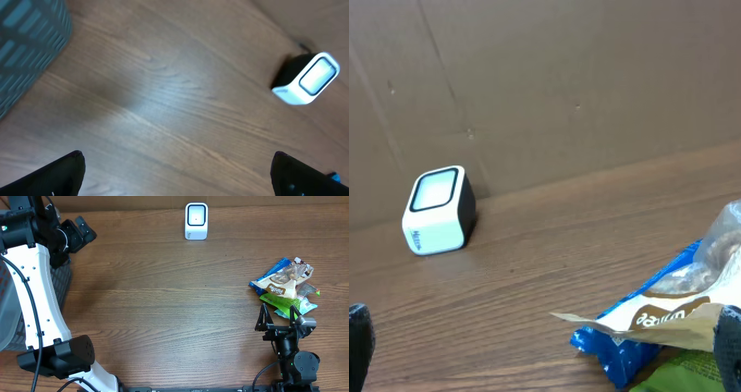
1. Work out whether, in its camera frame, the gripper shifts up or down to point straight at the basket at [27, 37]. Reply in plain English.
Up, in its own frame.
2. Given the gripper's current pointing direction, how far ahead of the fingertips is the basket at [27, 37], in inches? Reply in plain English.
Approximately 4.5 inches.
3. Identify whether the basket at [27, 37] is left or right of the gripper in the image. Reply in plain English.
From what I can see, left.
